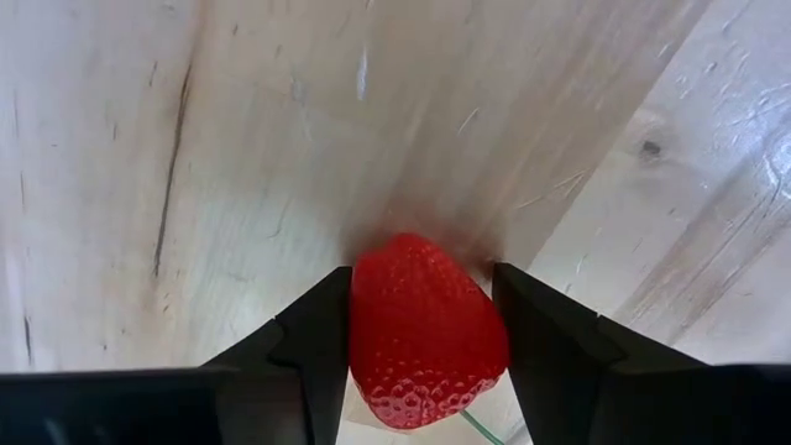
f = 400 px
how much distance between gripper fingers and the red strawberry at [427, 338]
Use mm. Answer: Approximately 22 millimeters.
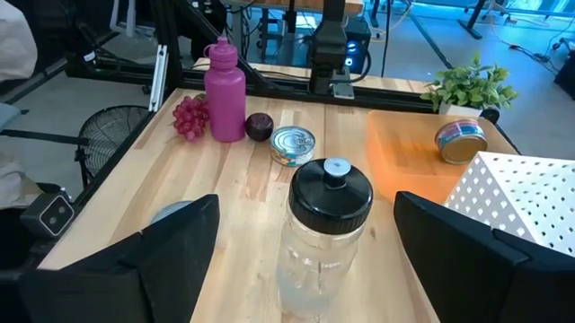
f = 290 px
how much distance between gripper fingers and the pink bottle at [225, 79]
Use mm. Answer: Approximately 439 millimeters.
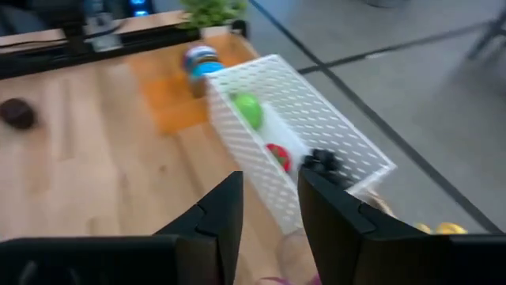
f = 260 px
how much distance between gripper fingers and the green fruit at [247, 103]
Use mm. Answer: Approximately 353 millimeters.
